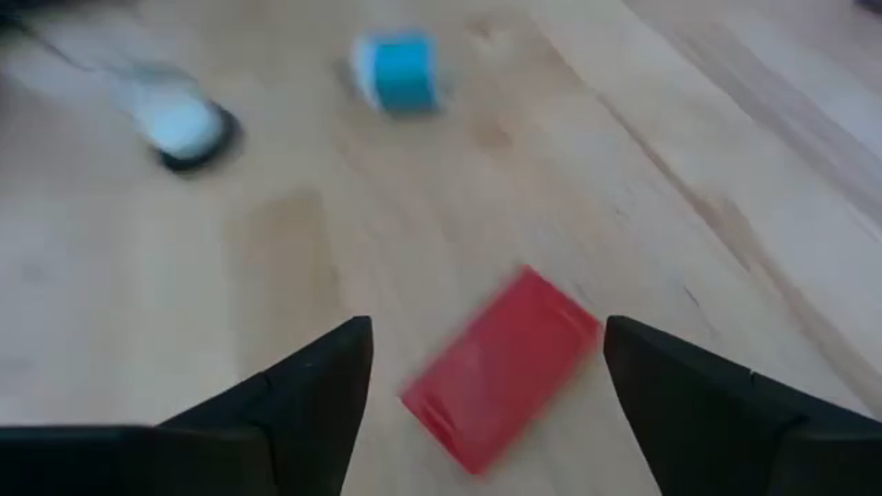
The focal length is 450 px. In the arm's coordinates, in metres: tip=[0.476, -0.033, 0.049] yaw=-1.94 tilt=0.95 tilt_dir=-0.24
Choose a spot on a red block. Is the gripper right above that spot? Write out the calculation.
Red block: at (499, 365)
Spot straight below the gripper: (498, 373)
Gap right in the picture ≈ 0.000 m
Gap up in the picture ≈ 0.002 m
Picture right, in the arm's axes = (cos(yaw), sin(yaw)) = (cos(-1.94), sin(-1.94)) = (-0.361, -0.933)
Picture up, in the arm's axes = (-sin(yaw), cos(yaw)) = (0.933, -0.361)
Move = gap right * picture right + gap up * picture up = 0.000 * (-0.361, -0.933) + 0.002 * (0.933, -0.361) = (0.002, -0.001) m
Goal = tip + move = (0.476, -0.033) + (0.002, -0.001) = (0.478, -0.034) m
Distance to move = sqrt(0.002^2 + (-0.001)^2) = 0.002 m
Lined up (within 0.02 m)? 0.002 < 0.02, so yes
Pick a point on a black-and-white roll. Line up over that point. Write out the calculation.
Black-and-white roll: at (182, 130)
Spot straight below the gripper: (498, 373)
Gap right in the picture ≈ -0.147 m
Gap up in the picture ≈ 0.129 m
Picture right, in the arm's axes = (cos(yaw), sin(yaw)) = (cos(-1.94), sin(-1.94)) = (-0.361, -0.933)
Picture up, in the arm's axes = (-sin(yaw), cos(yaw)) = (0.933, -0.361)
Move = gap right * picture right + gap up * picture up = -0.147 * (-0.361, -0.933) + 0.129 * (0.933, -0.361) = (0.173, 0.091) m
Goal = tip + move = (0.476, -0.033) + (0.173, 0.091) = (0.649, 0.058) m
Distance to move = sqrt(0.173^2 + 0.091^2) = 0.195 m
Lined up already (within 0.02 m)? 0.195 >= 0.02, so no
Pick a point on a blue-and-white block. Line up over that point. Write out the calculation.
Blue-and-white block: at (397, 72)
Spot straight below the gripper: (498, 373)
Gap right in the picture ≈ -0.034 m
Gap up in the picture ≈ 0.136 m
Picture right, in the arm's axes = (cos(yaw), sin(yaw)) = (cos(-1.94), sin(-1.94)) = (-0.361, -0.933)
Picture up, in the arm's axes = (-sin(yaw), cos(yaw)) = (0.933, -0.361)
Move = gap right * picture right + gap up * picture up = -0.034 * (-0.361, -0.933) + 0.136 * (0.933, -0.361) = (0.139, -0.017) m
Goal = tip + move = (0.476, -0.033) + (0.139, -0.017) = (0.615, -0.050) m
Distance to move = sqrt(0.139^2 + (-0.017)^2) = 0.140 m
Lined up already (within 0.02 m)? 0.140 >= 0.02, so no
